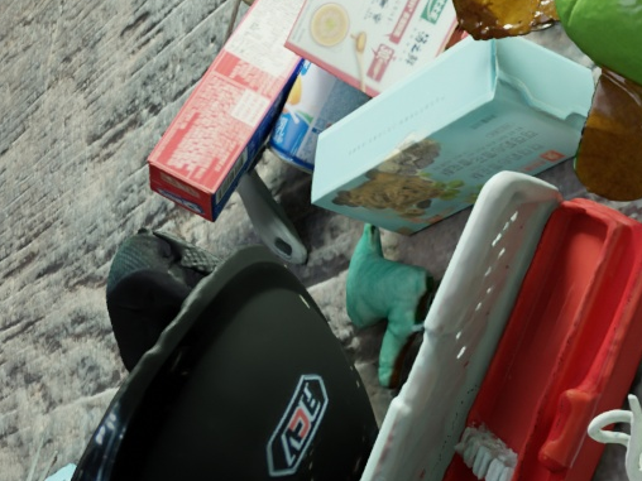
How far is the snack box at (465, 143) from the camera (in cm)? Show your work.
Edge pixels: (312, 202), (590, 69)
Actual size ≈ 17.8 cm
Size in the image = √((590 - 312)² + (202 - 69)²) = 308 px
Focal length ≈ 1160 px
Depth = focal length × actual size / size in the image = 1160 × 17.8 / 308 = 67.0 cm
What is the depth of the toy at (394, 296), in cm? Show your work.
Edge pixels: (366, 224), (391, 388)
Actual size ≈ 10.1 cm
Size in the image = √((391 - 366)² + (388 - 224)²) = 166 px
Depth = focal length × actual size / size in the image = 1160 × 10.1 / 166 = 70.6 cm
